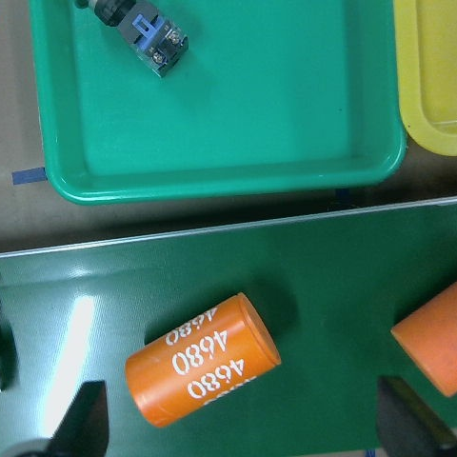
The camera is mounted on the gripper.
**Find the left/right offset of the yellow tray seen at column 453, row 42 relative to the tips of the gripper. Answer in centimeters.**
16.4 centimeters to the right

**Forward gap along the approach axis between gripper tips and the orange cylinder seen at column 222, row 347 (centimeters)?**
about 8.1 centimeters

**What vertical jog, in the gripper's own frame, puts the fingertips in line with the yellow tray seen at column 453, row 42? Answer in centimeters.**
17.2 centimeters up

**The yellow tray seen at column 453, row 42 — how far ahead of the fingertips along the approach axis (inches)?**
about 6.9 inches

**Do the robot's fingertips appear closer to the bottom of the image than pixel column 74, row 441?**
no

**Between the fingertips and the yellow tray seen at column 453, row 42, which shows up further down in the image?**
the fingertips

